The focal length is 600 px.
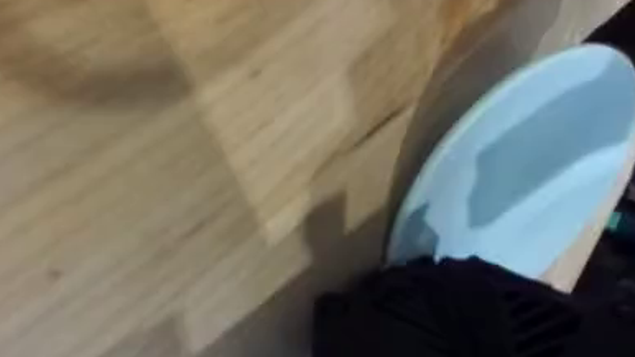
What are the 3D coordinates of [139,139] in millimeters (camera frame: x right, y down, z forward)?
(-28, -6, 94)

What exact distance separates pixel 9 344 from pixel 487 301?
12.5cm

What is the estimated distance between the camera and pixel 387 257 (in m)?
0.18

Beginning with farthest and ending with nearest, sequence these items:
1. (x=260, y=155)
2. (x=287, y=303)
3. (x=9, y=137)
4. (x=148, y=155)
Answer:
(x=287, y=303), (x=260, y=155), (x=148, y=155), (x=9, y=137)

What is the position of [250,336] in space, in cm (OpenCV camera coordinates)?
(-1.6, 3.7, 13.9)

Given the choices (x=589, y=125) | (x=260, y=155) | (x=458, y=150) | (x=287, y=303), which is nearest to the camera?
(x=260, y=155)

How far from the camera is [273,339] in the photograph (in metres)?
0.15

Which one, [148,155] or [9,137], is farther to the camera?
[148,155]

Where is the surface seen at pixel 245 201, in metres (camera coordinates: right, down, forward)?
(-0.015, 0.005, 0.122)

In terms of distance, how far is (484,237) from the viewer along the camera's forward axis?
0.20 m

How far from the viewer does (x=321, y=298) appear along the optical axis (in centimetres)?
15.2

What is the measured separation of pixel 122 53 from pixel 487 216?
0.14 meters

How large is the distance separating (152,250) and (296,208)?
0.04m

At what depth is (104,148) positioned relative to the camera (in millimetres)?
89

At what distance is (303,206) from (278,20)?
0.04 m

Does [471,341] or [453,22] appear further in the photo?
[453,22]

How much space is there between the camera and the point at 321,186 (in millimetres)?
147

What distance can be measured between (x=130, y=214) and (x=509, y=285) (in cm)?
11.7

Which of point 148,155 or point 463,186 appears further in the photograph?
point 463,186

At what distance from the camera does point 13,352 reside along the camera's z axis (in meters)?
0.09

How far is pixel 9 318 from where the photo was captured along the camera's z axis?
8.3cm

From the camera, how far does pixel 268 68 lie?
11.7 centimetres

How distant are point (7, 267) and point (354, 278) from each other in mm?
107
